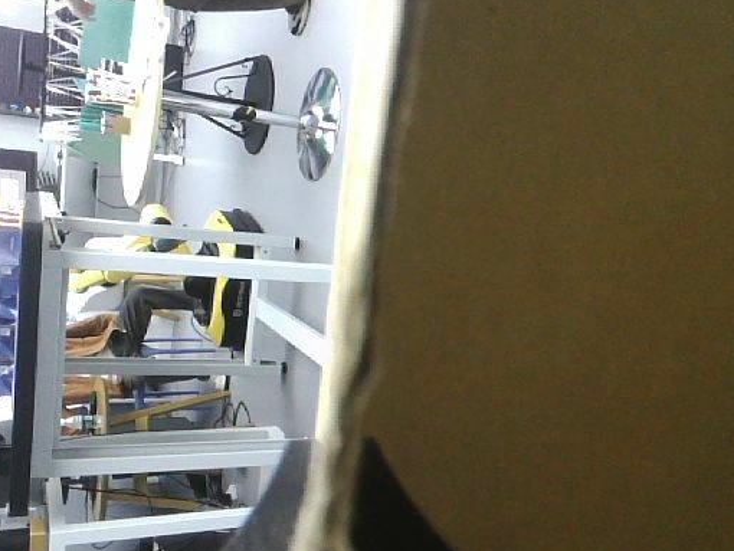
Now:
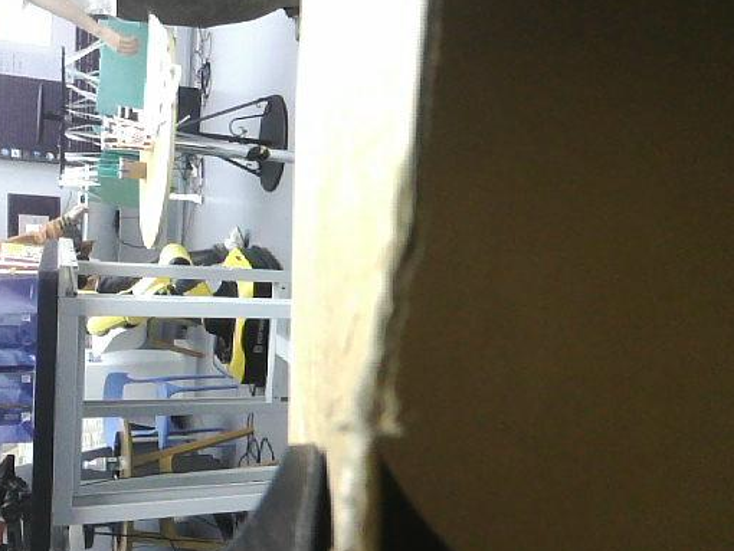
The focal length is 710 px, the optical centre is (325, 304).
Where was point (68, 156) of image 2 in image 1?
[48, 109]
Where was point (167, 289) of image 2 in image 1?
[148, 249]
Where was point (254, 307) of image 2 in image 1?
[236, 266]
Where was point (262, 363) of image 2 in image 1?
[241, 327]
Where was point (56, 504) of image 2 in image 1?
[36, 456]
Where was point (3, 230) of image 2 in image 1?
out of view
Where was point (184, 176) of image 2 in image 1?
[165, 136]
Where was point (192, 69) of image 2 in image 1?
[176, 26]
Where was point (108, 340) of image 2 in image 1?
[86, 298]
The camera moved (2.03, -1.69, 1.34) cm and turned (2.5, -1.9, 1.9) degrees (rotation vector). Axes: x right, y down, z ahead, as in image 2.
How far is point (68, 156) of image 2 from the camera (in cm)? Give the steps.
Same point in image 1: (48, 109)
Lens distortion: small
Without the rotation = (48, 109) rotated by (-2.5, 1.9, -1.9) degrees = (72, 153)
Shift in x = 72 − 68 = 4 px, too small to triangulate
Depth ≈ 341.4 cm
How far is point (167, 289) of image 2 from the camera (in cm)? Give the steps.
Same point in image 1: (148, 249)
Lens distortion: small
Without the rotation = (148, 249) rotated by (-2.5, 1.9, -1.9) degrees = (172, 286)
Shift in x = 172 − 167 = 5 px, too small to triangulate
Depth ≈ 374.2 cm
